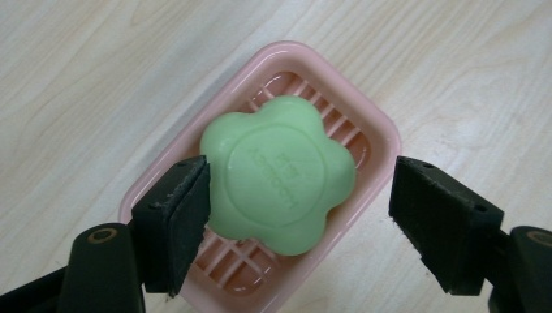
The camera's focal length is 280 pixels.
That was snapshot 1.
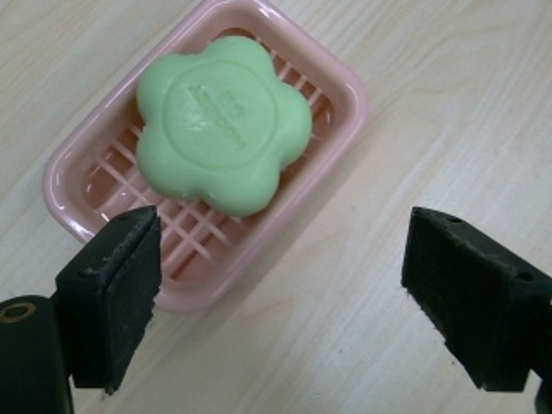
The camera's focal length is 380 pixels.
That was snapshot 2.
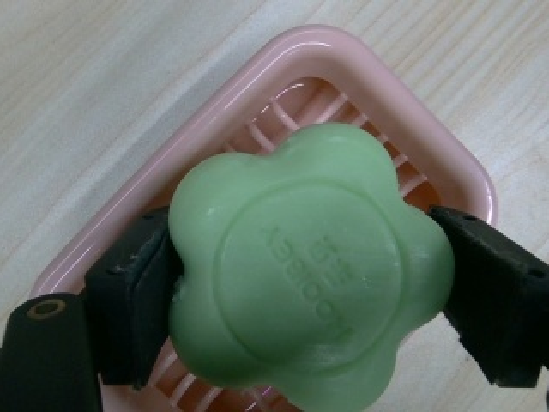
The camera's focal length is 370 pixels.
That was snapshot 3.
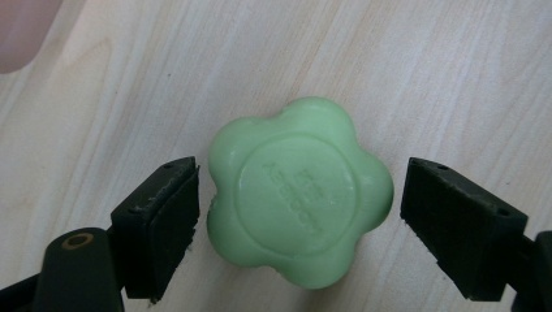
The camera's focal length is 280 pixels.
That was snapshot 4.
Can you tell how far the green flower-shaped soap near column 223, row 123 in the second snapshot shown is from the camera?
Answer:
12.6 cm.
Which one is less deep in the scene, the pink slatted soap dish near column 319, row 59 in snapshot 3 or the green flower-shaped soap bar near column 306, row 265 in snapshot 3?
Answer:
The green flower-shaped soap bar.
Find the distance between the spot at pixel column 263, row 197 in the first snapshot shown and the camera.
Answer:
10.6 cm.
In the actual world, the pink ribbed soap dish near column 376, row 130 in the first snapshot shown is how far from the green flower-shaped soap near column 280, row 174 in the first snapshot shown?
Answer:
5.7 cm.
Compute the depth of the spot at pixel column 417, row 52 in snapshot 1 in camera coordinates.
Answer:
16.6 cm.
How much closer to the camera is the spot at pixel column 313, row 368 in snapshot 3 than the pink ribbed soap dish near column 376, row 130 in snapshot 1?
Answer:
6.3 cm.
